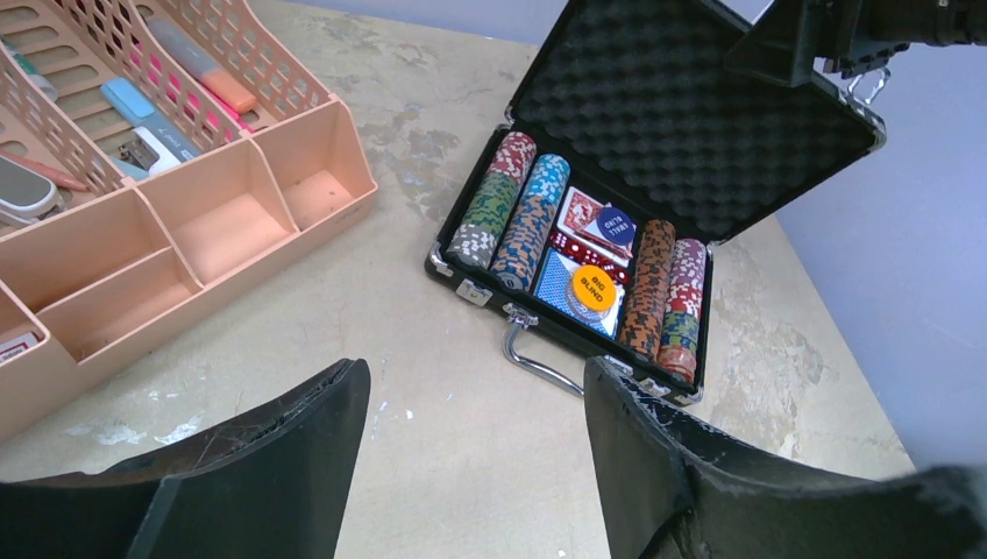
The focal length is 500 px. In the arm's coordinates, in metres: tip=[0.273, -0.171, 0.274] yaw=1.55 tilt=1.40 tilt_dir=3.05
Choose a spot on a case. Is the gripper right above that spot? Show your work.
Case: pixel (559, 332)
Going straight down, the gripper lands at: (342, 498)
Error right in the picture ≈ 0.165 m
Error up in the picture ≈ 0.148 m
Picture right, in the arm's axes = (cos(yaw), sin(yaw)) = (cos(1.55), sin(1.55)) = (0.021, 1.000)
Picture up, in the arm's axes = (-sin(yaw), cos(yaw)) = (-1.000, 0.021)
Move = error right * picture right + error up * picture up = 0.165 * (0.021, 1.000) + 0.148 * (-1.000, 0.021) = (-0.145, 0.168) m
Target = tip + move = (0.273, -0.171) + (-0.145, 0.168) = (0.128, -0.003) m
Distance to move = sqrt((-0.145)^2 + 0.168^2) = 0.222 m
Lined up (within 0.02 m)? 0.222 >= 0.02, so no
